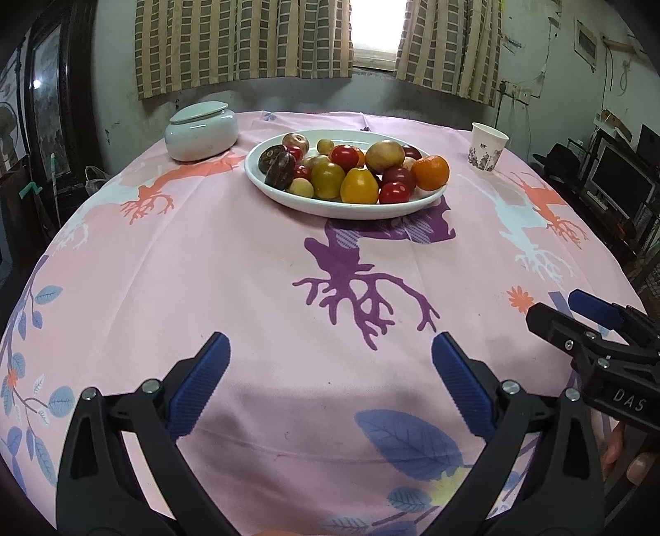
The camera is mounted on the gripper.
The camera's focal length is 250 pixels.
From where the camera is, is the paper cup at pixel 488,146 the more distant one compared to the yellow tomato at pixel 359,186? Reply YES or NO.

YES.

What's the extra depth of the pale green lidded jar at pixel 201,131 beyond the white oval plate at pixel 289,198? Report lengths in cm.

11.0

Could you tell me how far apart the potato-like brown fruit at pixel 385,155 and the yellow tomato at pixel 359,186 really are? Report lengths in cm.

5.2

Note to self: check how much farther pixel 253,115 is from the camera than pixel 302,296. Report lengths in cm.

33.6

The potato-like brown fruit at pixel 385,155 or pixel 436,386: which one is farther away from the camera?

potato-like brown fruit at pixel 385,155

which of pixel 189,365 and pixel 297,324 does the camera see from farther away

pixel 297,324

